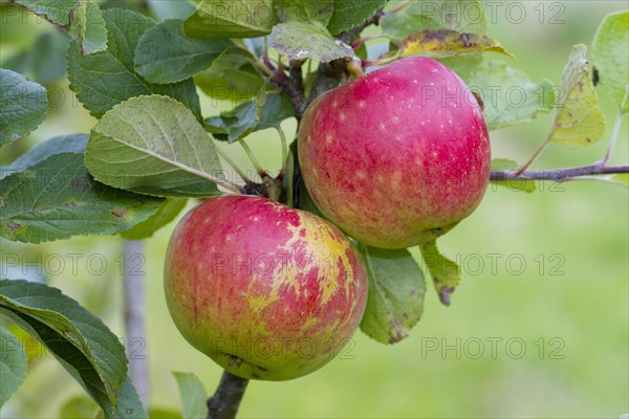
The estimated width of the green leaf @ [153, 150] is 3.7 centimetres.
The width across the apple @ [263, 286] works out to 7.6 centimetres.
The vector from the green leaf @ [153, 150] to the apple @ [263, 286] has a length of 6.6 centimetres.
